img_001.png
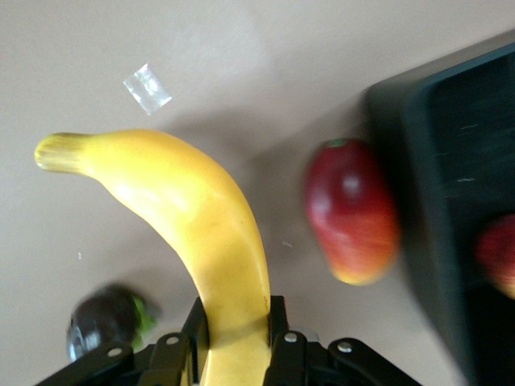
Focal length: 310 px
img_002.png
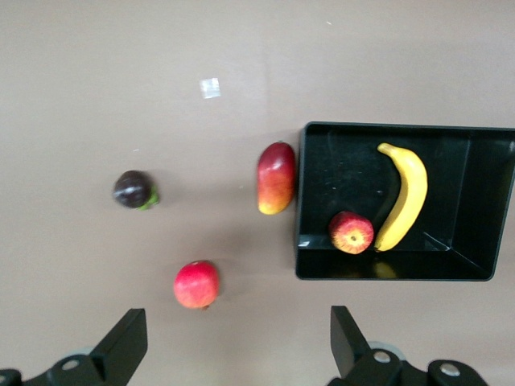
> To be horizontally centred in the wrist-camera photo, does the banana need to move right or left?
Left
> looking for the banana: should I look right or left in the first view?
Left
